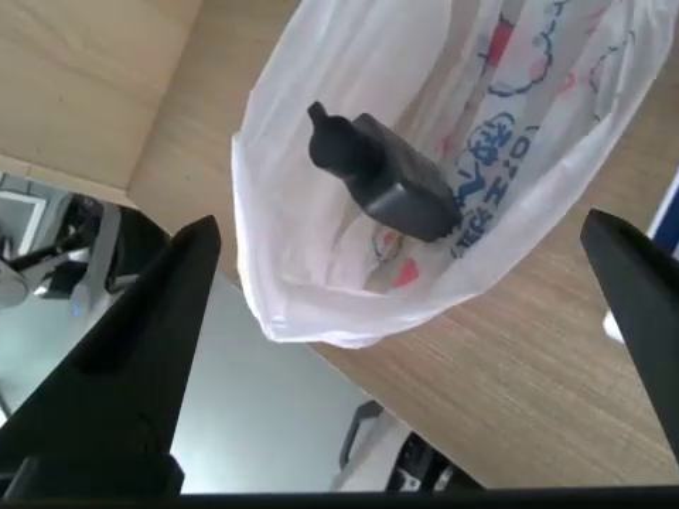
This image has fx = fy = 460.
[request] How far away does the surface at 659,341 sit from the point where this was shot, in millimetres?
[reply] Estimated at 85 mm.
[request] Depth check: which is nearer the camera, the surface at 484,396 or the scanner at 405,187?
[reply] That's the scanner at 405,187.
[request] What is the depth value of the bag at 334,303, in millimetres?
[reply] Estimated at 308 mm.
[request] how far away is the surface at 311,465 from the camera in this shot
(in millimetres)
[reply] 1315 mm.
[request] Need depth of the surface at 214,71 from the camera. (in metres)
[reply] Approximately 0.560 m.
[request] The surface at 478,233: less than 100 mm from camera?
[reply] no
